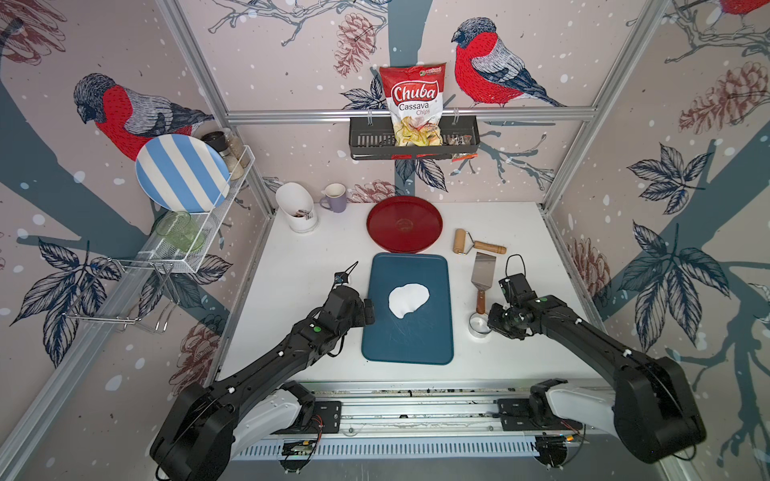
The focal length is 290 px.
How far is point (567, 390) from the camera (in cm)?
60.7
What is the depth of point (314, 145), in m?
1.08
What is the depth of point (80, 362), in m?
0.49
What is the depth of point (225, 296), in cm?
97.8
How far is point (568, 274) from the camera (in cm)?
104.7
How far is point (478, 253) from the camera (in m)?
1.08
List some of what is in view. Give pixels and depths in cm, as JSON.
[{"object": "blue striped plate", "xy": [185, 173], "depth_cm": 74.8}, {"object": "spice jar silver lid", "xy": [236, 147], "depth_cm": 86.9}, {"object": "purple mug", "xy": [335, 199], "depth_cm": 116.4}, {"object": "green glass cup", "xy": [178, 227], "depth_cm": 71.9}, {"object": "white cutlery holder", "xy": [296, 199], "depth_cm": 109.9}, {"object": "spice jar dark lid", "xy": [219, 141], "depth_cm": 80.2}]
